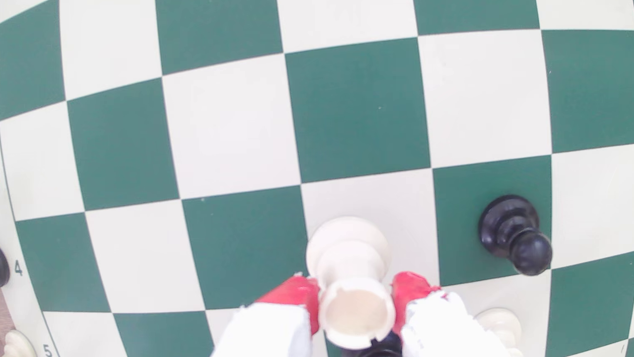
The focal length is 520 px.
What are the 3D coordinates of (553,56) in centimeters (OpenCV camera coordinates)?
(7.0, -3.7, 13.5)

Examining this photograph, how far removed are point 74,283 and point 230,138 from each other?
83 millimetres

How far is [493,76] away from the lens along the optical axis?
0.138m

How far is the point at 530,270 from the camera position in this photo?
120 millimetres

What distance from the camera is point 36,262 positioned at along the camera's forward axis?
0.535 feet

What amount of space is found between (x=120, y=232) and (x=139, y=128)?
3.5 cm

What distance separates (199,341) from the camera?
163mm

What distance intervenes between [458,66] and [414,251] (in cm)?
5.6

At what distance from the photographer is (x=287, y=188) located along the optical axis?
0.491ft

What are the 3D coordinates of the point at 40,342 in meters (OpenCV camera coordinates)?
(-0.117, 0.067, 0.172)

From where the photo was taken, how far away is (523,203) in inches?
5.55

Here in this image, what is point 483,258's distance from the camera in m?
0.150

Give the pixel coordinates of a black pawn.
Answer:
(510, 232)

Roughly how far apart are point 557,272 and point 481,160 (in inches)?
1.87

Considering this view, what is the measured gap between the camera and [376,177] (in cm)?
14.7
